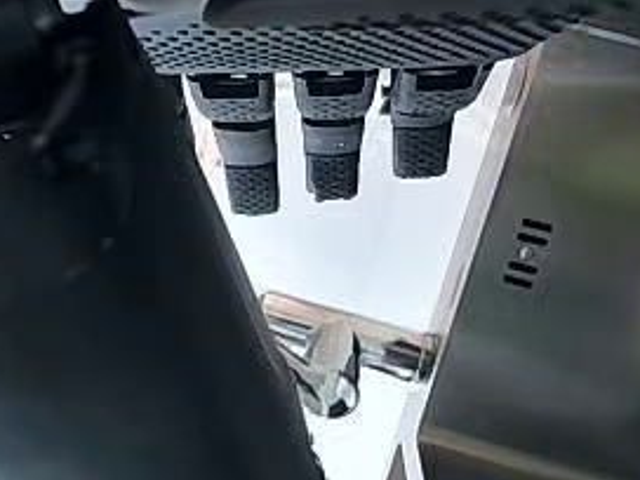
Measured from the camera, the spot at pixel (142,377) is 2.4 inches away.
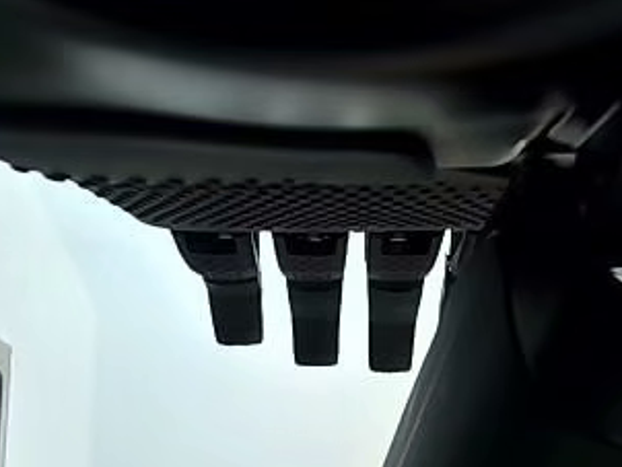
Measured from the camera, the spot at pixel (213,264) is 5.9 inches away.
